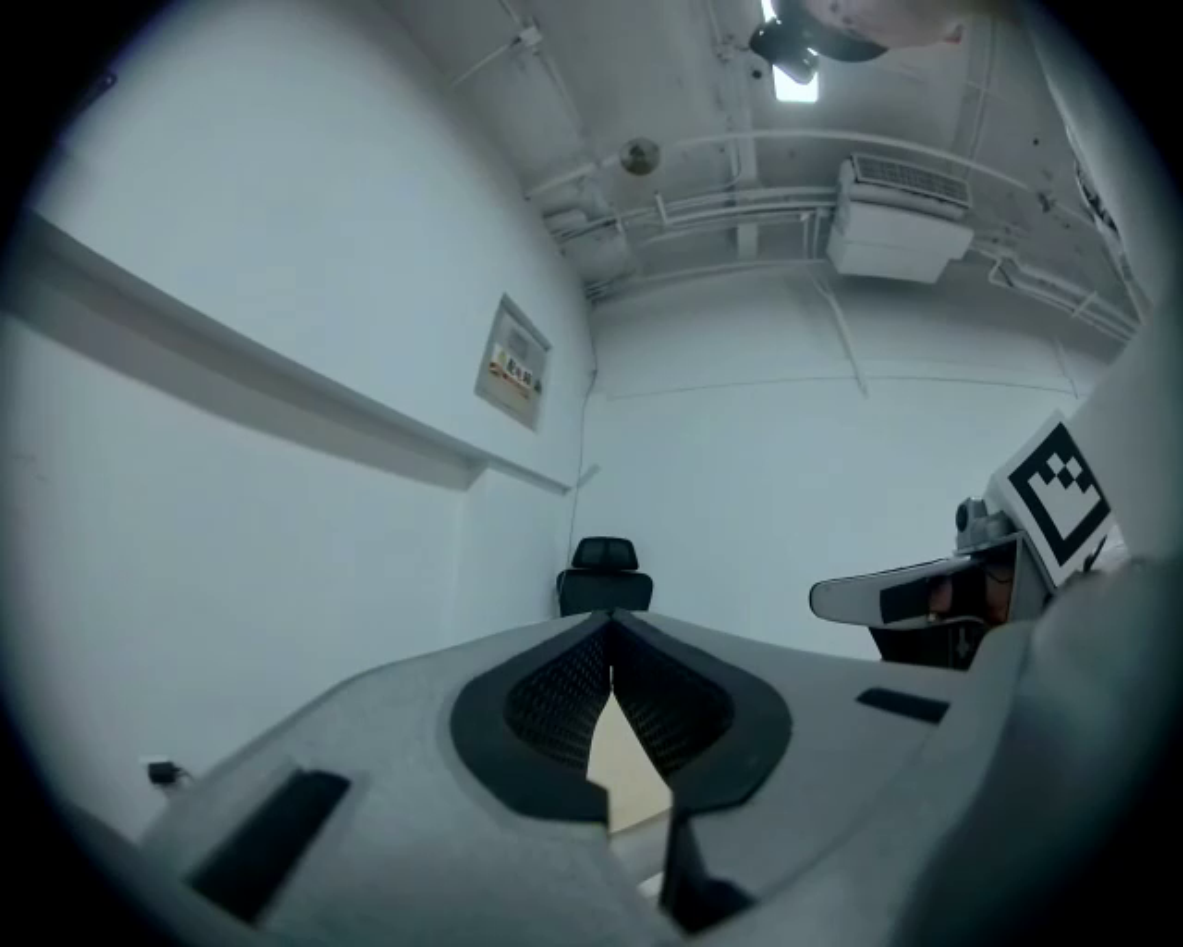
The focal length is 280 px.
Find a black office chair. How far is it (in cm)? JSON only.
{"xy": [605, 574], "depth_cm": 149.7}
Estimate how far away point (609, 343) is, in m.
2.060
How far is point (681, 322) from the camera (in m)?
1.871
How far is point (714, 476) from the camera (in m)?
1.503
